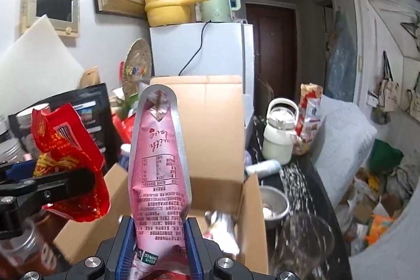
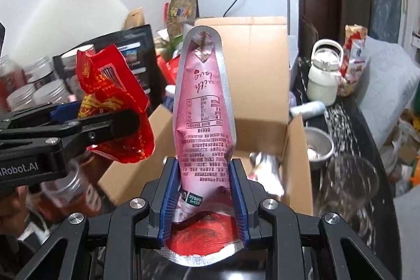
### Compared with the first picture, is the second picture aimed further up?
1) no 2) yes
1) no

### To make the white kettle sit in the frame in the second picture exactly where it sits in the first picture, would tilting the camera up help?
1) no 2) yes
2) yes

